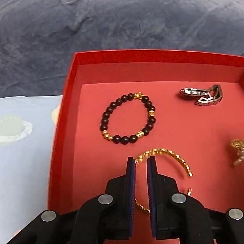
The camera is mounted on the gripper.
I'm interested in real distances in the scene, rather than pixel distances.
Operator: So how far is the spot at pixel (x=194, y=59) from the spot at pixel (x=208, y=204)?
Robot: 17.0 cm.
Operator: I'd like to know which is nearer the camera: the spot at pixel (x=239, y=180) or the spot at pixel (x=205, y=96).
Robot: The spot at pixel (x=239, y=180).
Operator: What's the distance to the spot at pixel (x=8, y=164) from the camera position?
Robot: 16.7 cm.
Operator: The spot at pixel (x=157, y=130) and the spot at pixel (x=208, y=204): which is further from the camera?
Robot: The spot at pixel (x=157, y=130).
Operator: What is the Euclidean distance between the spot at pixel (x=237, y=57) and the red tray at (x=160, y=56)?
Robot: 11.1 cm.
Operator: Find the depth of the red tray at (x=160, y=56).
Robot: 20.6 cm.
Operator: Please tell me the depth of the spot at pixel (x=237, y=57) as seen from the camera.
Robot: 20.3 cm.
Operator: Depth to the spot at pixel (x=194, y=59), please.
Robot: 20.9 cm.
